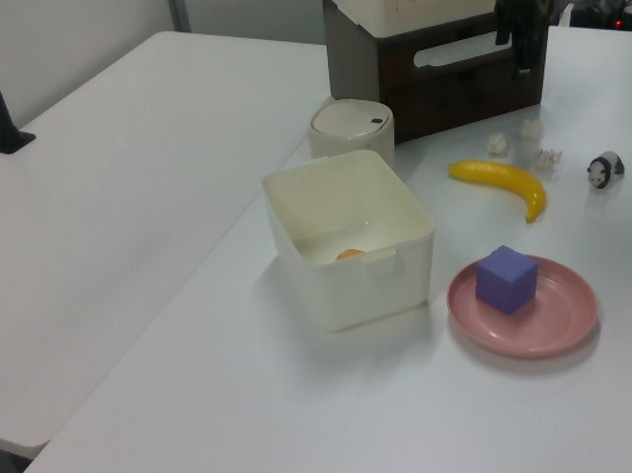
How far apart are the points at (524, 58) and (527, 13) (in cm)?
7.0
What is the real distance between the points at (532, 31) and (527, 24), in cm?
1.4
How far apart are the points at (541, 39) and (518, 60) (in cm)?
6.0
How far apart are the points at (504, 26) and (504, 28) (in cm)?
0.3
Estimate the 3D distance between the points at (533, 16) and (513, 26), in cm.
4.1
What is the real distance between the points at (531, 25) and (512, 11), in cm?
3.9
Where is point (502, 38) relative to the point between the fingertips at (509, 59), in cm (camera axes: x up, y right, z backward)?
4.0, -1.0, -1.6
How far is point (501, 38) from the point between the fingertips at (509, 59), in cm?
4.4
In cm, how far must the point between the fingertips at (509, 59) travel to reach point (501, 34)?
4.7
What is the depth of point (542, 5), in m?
1.16
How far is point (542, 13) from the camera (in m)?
1.18
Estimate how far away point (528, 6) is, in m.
1.16
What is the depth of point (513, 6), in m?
1.17
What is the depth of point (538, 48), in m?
1.19
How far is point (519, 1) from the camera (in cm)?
115.6
